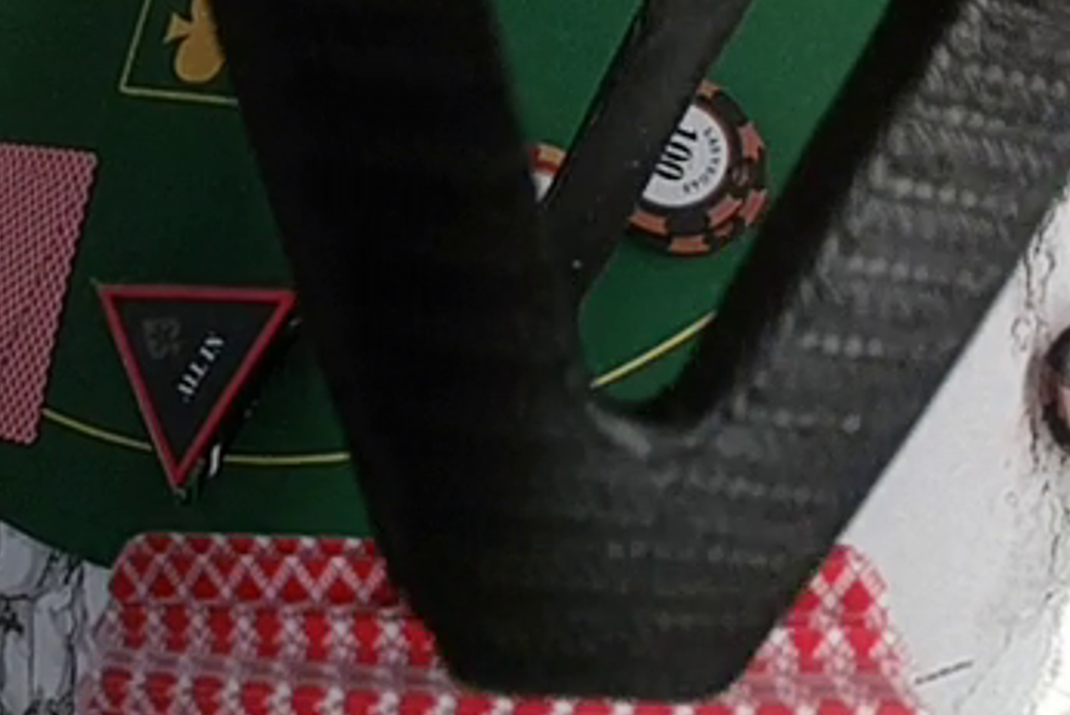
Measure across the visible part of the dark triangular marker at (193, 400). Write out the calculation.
Actual size ≈ 4.9 cm
Edge pixels: (192, 475), (196, 289)
Size in pixels = √((196 − 192)² + (475 − 289)²) = 186 px
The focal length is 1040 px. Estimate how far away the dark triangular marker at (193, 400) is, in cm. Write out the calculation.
Distance = focal length × actual size ÷ size in pixels = 1040 × 4.9 ÷ 186 = 27.4 cm
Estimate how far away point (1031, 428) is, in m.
0.23
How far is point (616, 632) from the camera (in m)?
0.05
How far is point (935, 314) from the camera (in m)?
0.04
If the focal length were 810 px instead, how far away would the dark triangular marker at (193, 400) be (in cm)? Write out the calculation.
Distance = focal length × actual size ÷ size in pixels = 810 × 4.9 ÷ 186 = 21.3 cm
